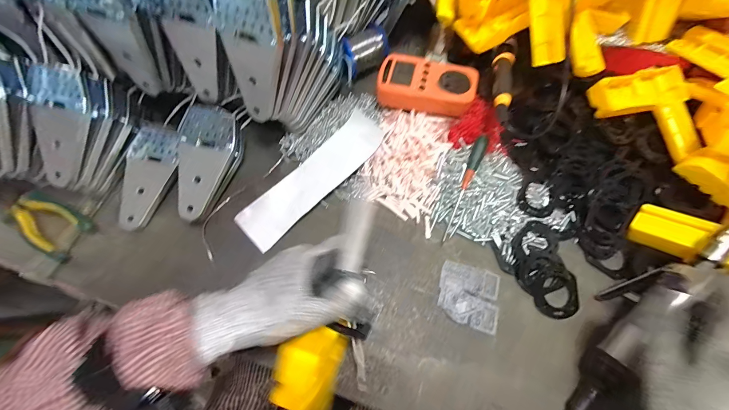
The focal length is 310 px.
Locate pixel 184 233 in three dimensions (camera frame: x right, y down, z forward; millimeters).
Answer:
(-222, 35, 385)

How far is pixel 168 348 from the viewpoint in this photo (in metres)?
0.243

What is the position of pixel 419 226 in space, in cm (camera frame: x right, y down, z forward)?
(7.1, 2.7, 40.2)

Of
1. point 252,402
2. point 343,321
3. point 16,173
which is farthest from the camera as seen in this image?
point 252,402

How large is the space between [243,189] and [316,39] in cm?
21.0

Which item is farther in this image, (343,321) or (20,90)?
(20,90)

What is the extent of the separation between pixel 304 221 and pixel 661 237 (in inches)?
16.40

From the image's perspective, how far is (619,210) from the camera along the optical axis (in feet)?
1.255

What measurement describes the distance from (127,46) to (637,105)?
2.015ft

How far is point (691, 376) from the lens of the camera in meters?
0.220

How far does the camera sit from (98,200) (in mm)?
407

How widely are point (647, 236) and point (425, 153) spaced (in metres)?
0.274

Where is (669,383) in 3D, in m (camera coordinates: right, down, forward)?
(0.223, 0.130, 0.228)

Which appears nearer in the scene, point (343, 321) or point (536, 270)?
point (343, 321)

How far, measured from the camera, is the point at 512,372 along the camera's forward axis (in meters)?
0.337

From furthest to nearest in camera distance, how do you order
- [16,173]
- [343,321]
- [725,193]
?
[16,173]
[725,193]
[343,321]

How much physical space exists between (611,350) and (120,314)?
44.6 centimetres

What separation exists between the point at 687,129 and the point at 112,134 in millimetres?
721

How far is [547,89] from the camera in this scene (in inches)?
16.17

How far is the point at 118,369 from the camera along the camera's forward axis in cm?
23.2

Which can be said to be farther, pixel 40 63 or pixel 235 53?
pixel 40 63

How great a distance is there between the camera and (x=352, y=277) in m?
0.274

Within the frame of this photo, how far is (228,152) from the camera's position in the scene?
0.389m
